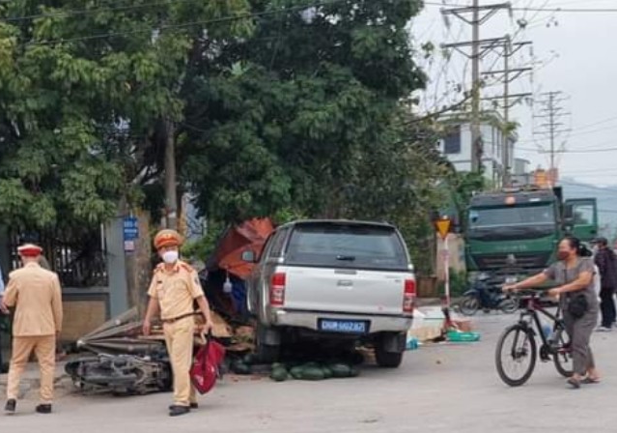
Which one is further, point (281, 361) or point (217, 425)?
point (281, 361)

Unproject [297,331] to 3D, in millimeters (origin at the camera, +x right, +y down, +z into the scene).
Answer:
(-136, 1482, 12362)

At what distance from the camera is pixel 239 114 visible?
14934 millimetres

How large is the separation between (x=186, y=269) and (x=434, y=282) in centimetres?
2231

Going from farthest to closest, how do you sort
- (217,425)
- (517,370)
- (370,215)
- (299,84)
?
(370,215), (299,84), (517,370), (217,425)

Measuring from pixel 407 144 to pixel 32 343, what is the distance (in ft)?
50.1

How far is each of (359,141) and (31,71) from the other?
5.61 meters

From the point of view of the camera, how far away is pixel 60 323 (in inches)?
396

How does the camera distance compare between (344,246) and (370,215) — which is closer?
(344,246)

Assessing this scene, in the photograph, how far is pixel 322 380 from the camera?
12073mm

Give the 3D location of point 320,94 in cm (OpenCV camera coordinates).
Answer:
(17, -183, 1467)

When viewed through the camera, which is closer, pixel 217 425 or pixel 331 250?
pixel 217 425

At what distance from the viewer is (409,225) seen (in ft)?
84.3

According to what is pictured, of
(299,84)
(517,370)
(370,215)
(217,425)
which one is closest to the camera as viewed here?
(217,425)

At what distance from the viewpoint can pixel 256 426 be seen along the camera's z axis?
8.78 meters

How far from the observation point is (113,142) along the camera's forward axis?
578 inches

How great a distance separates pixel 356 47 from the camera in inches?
584

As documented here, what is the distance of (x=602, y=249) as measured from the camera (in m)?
17.6

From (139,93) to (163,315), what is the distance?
422 centimetres

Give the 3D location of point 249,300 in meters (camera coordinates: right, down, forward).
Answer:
(-0.85, 1.20, 13.84)

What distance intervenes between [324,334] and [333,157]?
4441mm

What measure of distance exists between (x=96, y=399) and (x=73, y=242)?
508 cm

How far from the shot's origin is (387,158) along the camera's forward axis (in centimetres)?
2165
